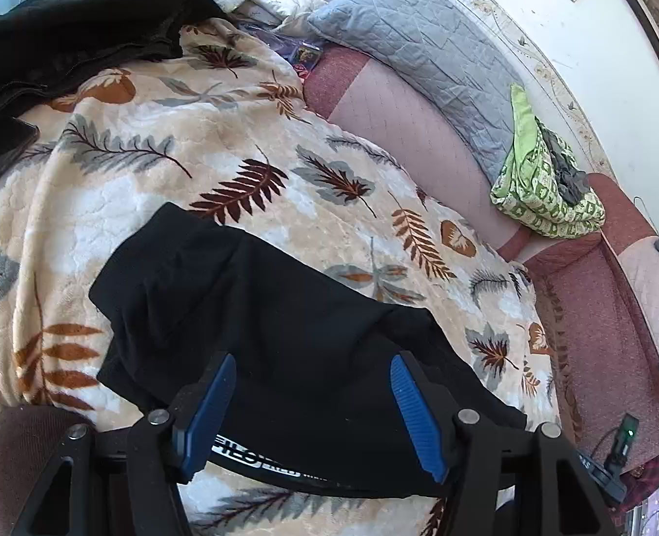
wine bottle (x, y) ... wine bottle not visible
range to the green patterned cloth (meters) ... 0.565
